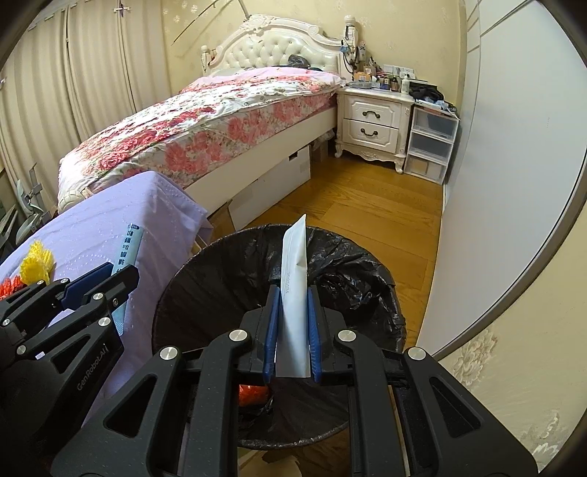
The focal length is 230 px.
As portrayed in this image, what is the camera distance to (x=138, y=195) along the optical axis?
0.272 m

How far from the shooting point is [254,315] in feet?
0.303

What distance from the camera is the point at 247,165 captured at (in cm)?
94.3

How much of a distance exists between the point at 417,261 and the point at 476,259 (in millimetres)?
526

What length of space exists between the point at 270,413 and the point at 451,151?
163.2 centimetres

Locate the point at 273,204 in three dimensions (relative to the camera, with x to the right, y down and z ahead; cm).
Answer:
(-11.6, -18.3, 125.8)

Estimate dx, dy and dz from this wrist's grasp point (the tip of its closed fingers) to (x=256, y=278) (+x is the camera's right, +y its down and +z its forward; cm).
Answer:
(-5.4, 2.1, 18.0)

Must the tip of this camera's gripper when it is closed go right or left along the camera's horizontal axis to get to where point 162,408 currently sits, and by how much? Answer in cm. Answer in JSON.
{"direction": "left", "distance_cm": 3.6}

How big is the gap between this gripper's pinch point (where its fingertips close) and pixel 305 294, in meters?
0.015

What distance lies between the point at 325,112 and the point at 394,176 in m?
0.646

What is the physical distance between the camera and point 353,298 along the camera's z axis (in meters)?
0.249

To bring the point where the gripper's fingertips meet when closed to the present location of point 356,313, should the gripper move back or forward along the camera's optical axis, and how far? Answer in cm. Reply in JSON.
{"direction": "forward", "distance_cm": 11.8}

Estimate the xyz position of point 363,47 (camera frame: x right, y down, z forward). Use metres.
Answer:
(0.541, -1.490, 1.252)

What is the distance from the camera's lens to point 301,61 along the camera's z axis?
146.9 centimetres

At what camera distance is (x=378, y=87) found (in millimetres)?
1304

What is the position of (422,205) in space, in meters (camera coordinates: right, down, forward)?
(0.778, -0.191, 1.204)

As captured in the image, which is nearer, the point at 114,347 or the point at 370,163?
the point at 114,347

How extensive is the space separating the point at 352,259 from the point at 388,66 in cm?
184.3

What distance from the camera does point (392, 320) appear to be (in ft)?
0.652

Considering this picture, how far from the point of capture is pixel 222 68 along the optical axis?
1939 mm

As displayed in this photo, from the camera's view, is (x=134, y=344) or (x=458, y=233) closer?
(x=134, y=344)

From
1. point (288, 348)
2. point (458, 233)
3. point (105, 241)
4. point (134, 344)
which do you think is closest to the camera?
point (288, 348)

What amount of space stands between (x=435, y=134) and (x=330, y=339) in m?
1.601

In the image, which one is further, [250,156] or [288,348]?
[250,156]

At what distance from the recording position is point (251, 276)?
0.310 metres

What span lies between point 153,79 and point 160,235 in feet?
10.220

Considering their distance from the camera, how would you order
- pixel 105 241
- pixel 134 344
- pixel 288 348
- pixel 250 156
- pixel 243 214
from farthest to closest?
1. pixel 243 214
2. pixel 250 156
3. pixel 105 241
4. pixel 134 344
5. pixel 288 348
